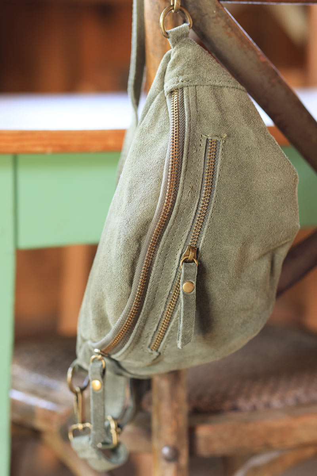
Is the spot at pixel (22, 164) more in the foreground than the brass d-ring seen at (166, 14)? nope
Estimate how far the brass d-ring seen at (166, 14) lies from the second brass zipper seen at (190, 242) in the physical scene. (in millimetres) The 3D distance between the second brass zipper seen at (190, 242) and the brass d-ring seen at (166, 14) comes to 193 mm.
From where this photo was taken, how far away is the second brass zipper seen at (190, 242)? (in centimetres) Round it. Looking through the camera, the second brass zipper seen at (190, 242) is about 68 cm away.
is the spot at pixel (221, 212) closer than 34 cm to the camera nope
